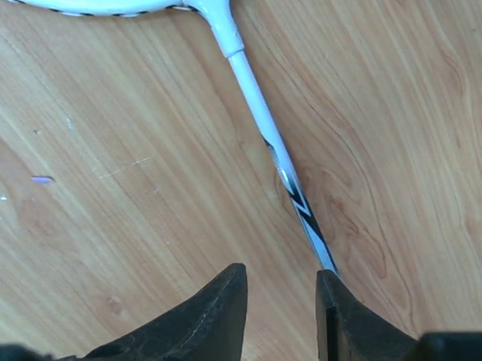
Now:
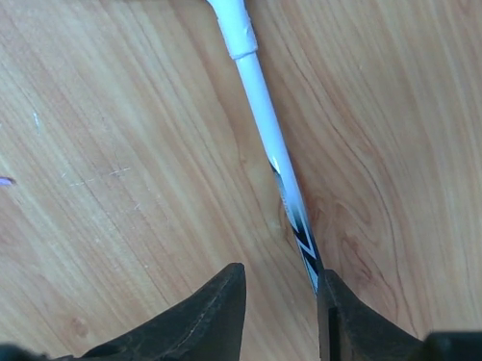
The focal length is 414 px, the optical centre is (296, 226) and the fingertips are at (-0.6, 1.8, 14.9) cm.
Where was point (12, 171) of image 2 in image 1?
[51, 170]
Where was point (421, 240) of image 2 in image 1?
[395, 195]
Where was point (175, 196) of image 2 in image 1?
[188, 178]
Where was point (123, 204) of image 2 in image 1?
[145, 189]
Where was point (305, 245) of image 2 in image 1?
[300, 206]
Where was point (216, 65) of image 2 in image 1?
[212, 65]
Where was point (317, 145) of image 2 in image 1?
[299, 123]
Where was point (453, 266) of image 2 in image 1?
[425, 215]
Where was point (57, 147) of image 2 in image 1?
[87, 146]
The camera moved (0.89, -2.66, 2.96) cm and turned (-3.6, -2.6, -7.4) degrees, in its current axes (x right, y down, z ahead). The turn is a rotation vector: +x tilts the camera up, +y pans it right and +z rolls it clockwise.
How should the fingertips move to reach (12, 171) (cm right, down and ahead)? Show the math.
In image 1: (51, 170)
Lens distortion: small
Without the rotation = (51, 170) rotated by (3.6, 2.6, 7.4) degrees = (83, 115)
Parallax in x = 83 - 12 = 71 px
Pixels from centre = 83 - 296 = -213 px
Depth = (focal length * move right - pixels from centre * move ahead) / parallax = (414 * 0.89 - (-213) * 2.96) / 71 = (368.46 - (-630.48)) / 71 = 998.94 / 71 = 14.1 cm
Right of the camera = (x - centre x) * depth / focal length = (12 - 296) * 14.1 / 414 = -9.7 cm
Down from the camera = (y - centre y) * depth / focal length = (171 - 226) * 14.1 / 414 = -1.9 cm
Offset = (right, down, depth) - fingertips = (-9.7, -1.9, 14.1) - (-0.6, 1.8, 14.9) = (-9.1, -3.7, -0.8) cm
Between the fingers? no
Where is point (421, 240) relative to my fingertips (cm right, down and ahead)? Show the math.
In image 1: (395, 195)
Lens distortion: small
Without the rotation = (395, 195) rotated by (3.6, 2.6, 7.4) degrees = (421, 183)
Parallax in y = 183 - 240 = -57 px
Pixels from centre = 183 - 226 = -43 px
Depth = (focal length * move down - pixels from centre * move ahead) / parallax = (414 * (-2.66) - (-43) * 2.96) / (-57) = (-1101.24 - (-127.28)) / (-57) = -973.96 / (-57) = 17.1 cm
Right of the camera = (x - centre x) * depth / focal length = (421 - 296) * 17.1 / 414 = 5.2 cm
Down from the camera = (y - centre y) * depth / focal length = (240 - 226) * 17.1 / 414 = 0.6 cm
Offset = (right, down, depth) - fingertips = (5.2, 0.6, 17.1) - (-0.6, 1.8, 14.9) = (5.8, -1.2, 2.2) cm
Between the fingers? no
